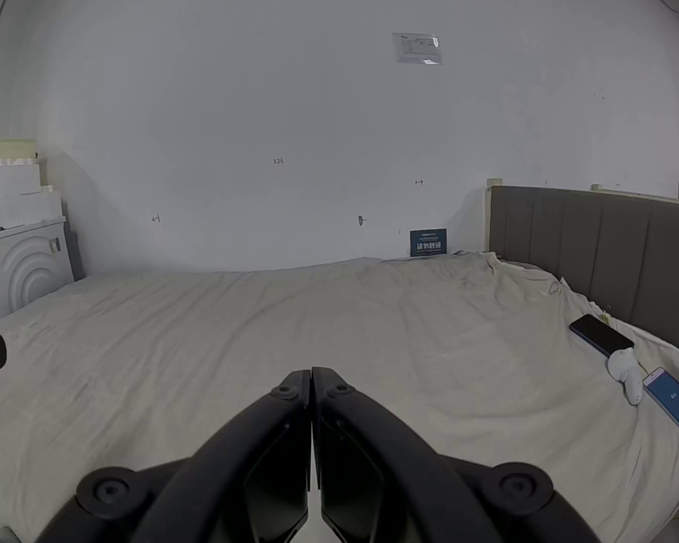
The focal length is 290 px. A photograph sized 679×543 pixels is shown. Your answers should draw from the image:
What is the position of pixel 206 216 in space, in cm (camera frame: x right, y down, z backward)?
(-60.7, -24.6, -119.9)

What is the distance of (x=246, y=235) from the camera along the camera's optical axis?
4.035 feet

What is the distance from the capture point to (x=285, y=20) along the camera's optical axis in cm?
94.5

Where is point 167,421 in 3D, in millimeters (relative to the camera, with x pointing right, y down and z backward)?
(-268, 249, -367)

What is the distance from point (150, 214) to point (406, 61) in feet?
4.66

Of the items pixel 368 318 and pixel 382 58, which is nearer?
pixel 368 318

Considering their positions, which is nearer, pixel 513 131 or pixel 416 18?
pixel 416 18

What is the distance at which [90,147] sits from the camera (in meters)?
1.05

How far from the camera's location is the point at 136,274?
1.17 m

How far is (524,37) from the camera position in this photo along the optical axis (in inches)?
38.09

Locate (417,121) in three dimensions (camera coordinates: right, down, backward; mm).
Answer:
(356, -649, -1114)

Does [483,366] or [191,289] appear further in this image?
[191,289]

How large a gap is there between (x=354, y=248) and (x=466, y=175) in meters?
0.62

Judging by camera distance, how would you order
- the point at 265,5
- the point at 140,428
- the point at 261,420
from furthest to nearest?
the point at 265,5 → the point at 140,428 → the point at 261,420

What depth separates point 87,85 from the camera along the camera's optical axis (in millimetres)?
937

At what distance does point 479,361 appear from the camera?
0.49 m

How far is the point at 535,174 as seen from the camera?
1.19 metres

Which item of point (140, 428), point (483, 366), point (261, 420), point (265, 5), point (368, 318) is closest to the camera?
point (261, 420)

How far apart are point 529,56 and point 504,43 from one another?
168 millimetres

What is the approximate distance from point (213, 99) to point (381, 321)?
1.17 meters

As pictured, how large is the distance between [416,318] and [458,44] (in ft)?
4.19

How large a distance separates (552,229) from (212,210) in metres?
1.33

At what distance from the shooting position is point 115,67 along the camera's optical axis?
3.055ft
